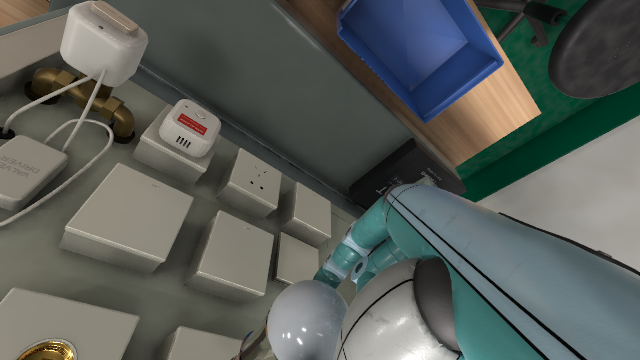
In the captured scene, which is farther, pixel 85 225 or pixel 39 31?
pixel 39 31

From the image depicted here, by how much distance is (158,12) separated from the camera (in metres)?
0.420

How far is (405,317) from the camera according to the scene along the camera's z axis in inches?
3.06

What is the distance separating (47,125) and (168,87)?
0.209 m

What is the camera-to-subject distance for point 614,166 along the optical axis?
1248mm

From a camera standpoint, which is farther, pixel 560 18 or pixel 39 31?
pixel 560 18

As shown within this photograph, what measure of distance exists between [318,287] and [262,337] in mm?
48

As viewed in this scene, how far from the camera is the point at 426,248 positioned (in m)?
0.090

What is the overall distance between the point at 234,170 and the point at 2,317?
0.265 metres

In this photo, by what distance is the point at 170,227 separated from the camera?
0.292m

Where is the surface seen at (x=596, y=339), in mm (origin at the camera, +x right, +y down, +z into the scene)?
(47, 27, 46)

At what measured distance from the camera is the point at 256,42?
45.1 cm

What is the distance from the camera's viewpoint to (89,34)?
27.2cm

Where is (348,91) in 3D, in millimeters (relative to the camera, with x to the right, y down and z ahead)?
(54, -169, 512)

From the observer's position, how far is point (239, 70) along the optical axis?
0.482 m

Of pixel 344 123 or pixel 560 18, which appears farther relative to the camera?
pixel 560 18

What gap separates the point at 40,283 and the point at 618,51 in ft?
4.056

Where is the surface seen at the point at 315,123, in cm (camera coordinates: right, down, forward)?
(-0.9, -11.7, 55.8)

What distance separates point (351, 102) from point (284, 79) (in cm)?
13.5

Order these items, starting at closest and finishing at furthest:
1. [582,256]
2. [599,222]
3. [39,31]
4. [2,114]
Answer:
[582,256]
[2,114]
[39,31]
[599,222]

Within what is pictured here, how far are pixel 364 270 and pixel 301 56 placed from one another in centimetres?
40.7

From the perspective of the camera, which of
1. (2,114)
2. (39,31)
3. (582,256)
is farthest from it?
(39,31)

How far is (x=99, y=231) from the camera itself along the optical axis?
0.808ft
